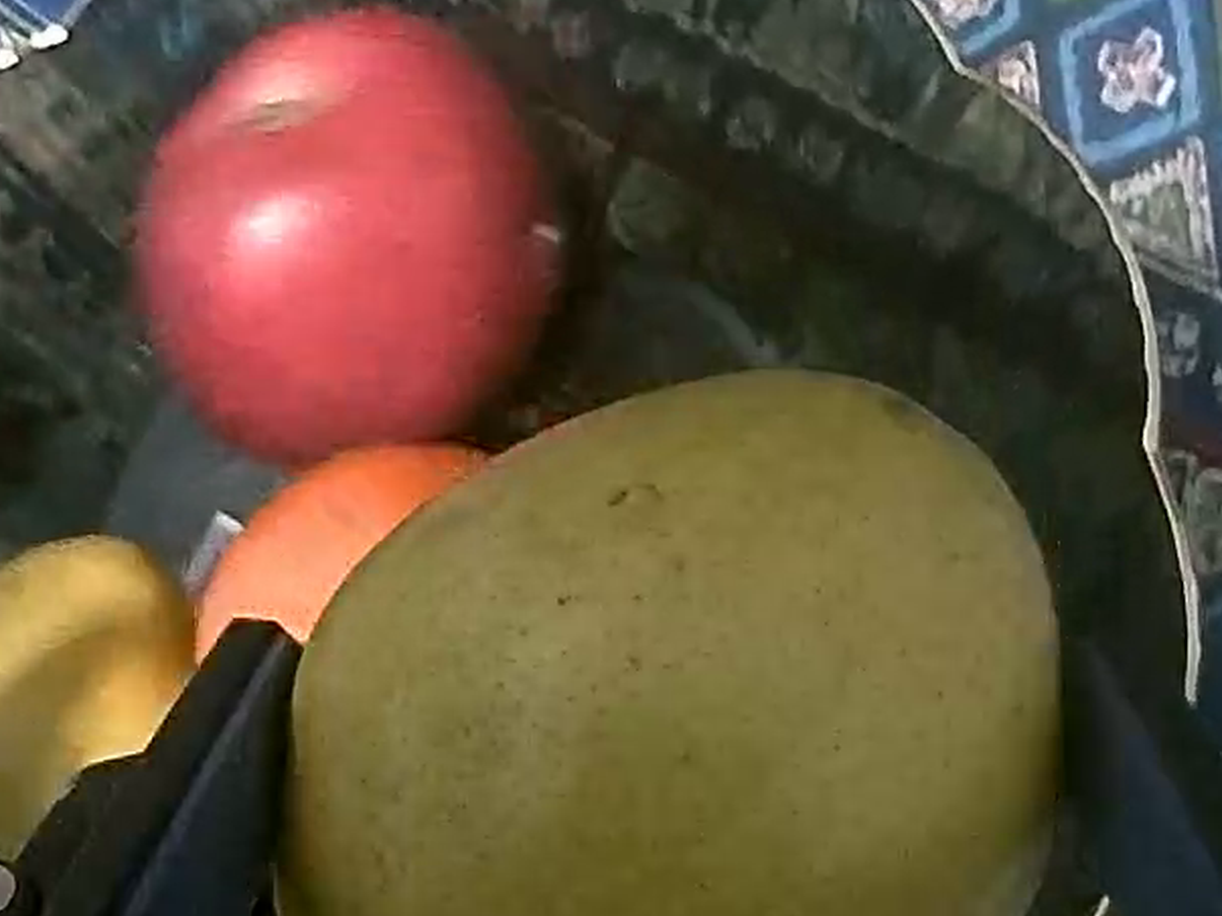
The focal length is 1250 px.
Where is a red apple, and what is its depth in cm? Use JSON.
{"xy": [347, 219], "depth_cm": 18.3}
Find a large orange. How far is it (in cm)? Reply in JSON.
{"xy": [347, 503], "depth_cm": 16.5}
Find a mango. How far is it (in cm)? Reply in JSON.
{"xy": [673, 777], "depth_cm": 8.7}
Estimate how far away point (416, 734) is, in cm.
9.2
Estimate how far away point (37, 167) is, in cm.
22.3
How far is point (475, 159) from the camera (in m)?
0.196
